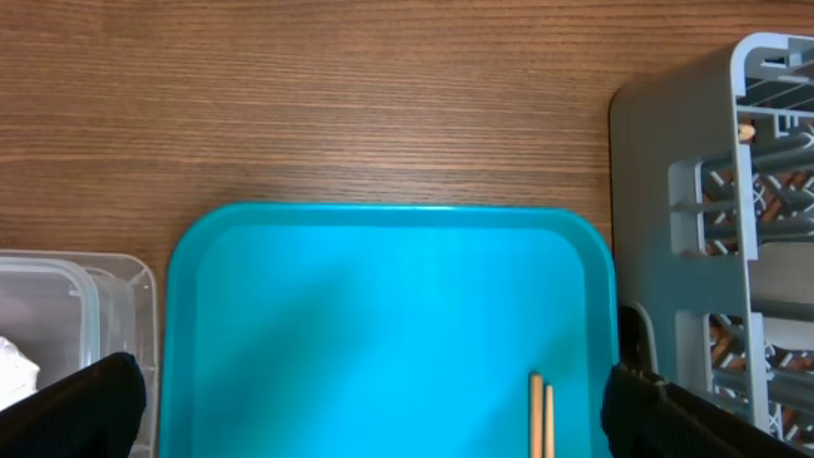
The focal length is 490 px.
the thin wooden chopstick @ (537, 378) ahead of fingertips along the approach axis: 17.8 centimetres
end effector advance needed to reach the teal tray @ (368, 318): 18.8 centimetres
required lateral move for the thin wooden chopstick @ (537, 378): right
